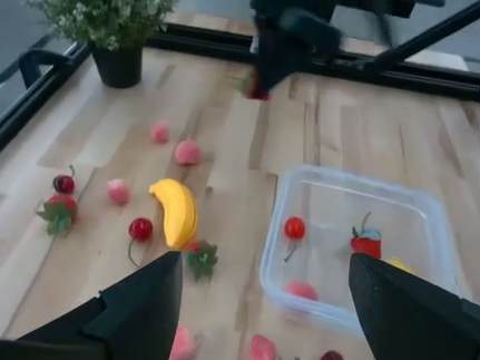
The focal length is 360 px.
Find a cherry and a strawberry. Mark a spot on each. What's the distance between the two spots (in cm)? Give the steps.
Cherry: pixel (140, 226), depth ≈ 38.2 cm
Strawberry: pixel (59, 211), depth ≈ 38.2 cm
Gap in the image plane ≈ 8.8 cm
Depth gap = 38.2 - 38.2 = 0.0 cm
Straight-line distance = sqrt(gap in the image plane^2 + depth gap^2) = sqrt(8.8^2 + 0.0^2) = 8.8 cm
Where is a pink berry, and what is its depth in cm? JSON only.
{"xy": [188, 154], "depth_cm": 46.4}
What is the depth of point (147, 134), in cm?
51.1
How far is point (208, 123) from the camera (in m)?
0.539
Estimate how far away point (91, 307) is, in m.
0.070
